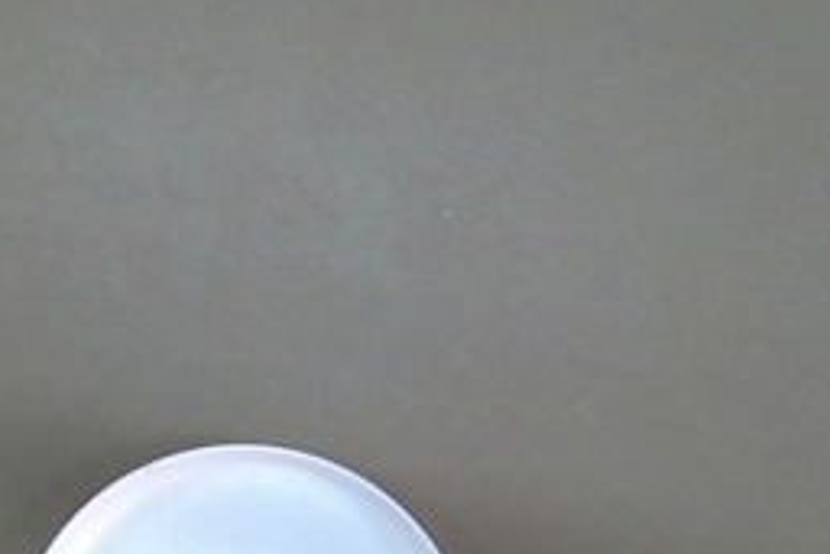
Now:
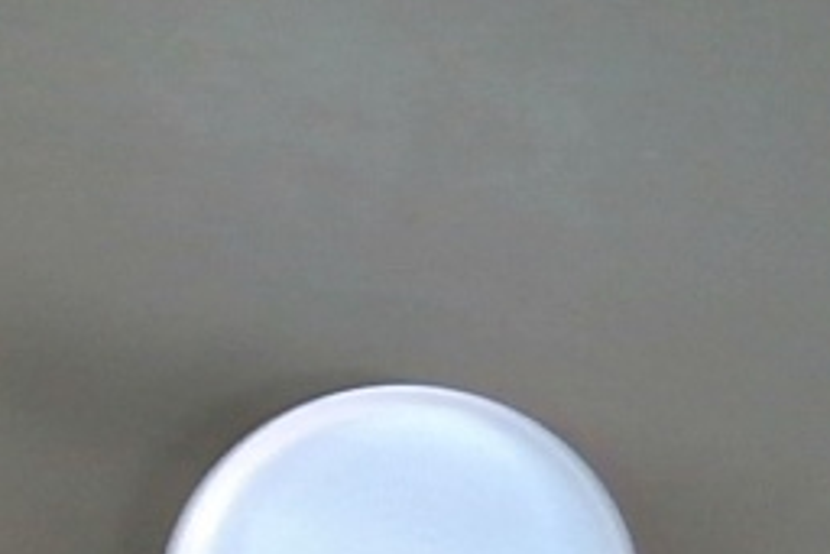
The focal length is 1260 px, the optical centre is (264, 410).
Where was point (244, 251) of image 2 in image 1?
[74, 328]
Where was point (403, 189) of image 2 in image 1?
[220, 260]
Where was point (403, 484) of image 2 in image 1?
[240, 541]
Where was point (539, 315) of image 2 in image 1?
[358, 372]
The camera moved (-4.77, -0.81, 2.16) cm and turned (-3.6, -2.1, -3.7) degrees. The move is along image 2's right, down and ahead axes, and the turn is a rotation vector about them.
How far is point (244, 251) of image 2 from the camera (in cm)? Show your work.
Match in image 1: (74, 328)
Lens distortion: small
With the camera's turn undone = (74, 328) rotated by (3.6, 2.1, 3.7) degrees = (128, 238)
Parallax in x = 128 - 244 = -116 px
Pixels from centre = 128 - 264 = -136 px
Depth = (focal length * move right - pixels from centre * move ahead) / parallax = (1260 * (-4.77) - (-136) * 2.16) / (-116) = (-6010.2 - (-293.76)) / (-116) = -5716.44 / (-116) = 49.3 cm
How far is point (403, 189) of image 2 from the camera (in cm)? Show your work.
Match in image 1: (220, 260)
Lens distortion: small
With the camera's turn undone = (220, 260) rotated by (3.6, 2.1, 3.7) degrees = (278, 178)
Parallax in x = 278 - 403 = -125 px
Pixels from centre = 278 - 264 = 14 px
Depth = (focal length * move right - pixels from centre * move ahead) / parallax = (1260 * (-4.77) - 14 * 2.16) / (-125) = (-6010.2 - 30.24) / (-125) = -6040.44 / (-125) = 48.3 cm
